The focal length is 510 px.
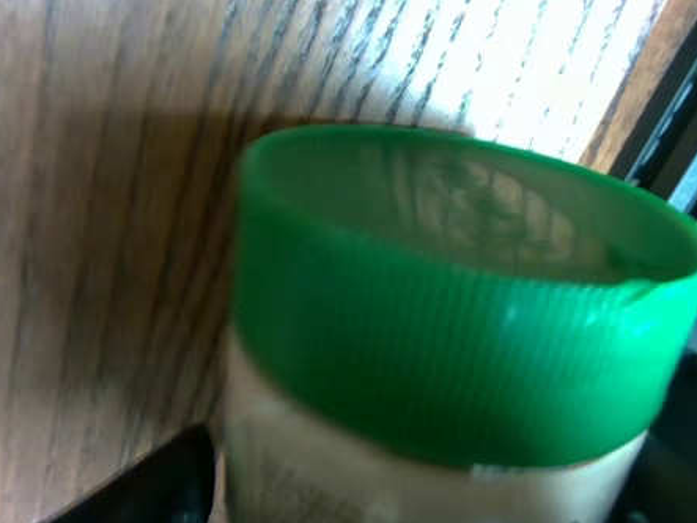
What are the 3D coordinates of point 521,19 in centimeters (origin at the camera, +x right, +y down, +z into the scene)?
(3.3, -4.6, 9.6)

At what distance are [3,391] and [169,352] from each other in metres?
0.03

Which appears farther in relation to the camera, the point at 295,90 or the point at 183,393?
the point at 183,393

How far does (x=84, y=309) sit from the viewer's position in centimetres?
10.1

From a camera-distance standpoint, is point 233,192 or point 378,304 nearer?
point 378,304

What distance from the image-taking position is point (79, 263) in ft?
0.32

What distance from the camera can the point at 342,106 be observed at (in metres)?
0.10

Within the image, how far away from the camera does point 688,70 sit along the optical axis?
0.11 meters

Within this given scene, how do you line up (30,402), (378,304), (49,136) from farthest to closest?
1. (30,402)
2. (49,136)
3. (378,304)

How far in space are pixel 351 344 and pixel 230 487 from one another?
3.6 centimetres

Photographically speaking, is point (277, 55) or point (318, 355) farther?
point (277, 55)

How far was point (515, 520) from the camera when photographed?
0.06 meters

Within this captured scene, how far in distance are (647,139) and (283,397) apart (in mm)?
104

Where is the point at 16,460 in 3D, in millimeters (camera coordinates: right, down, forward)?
(-68, 41, 112)

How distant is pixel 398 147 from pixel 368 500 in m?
0.06

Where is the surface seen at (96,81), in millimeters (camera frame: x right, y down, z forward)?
(-39, -28, 84)

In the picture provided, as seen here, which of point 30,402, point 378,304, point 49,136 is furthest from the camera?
point 30,402

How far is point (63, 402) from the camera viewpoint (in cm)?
10.8

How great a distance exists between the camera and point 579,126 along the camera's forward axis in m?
0.11

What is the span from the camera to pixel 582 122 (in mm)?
109

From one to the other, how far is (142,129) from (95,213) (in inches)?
0.67

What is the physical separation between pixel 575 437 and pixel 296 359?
1.38 inches

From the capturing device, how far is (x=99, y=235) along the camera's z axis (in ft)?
0.31
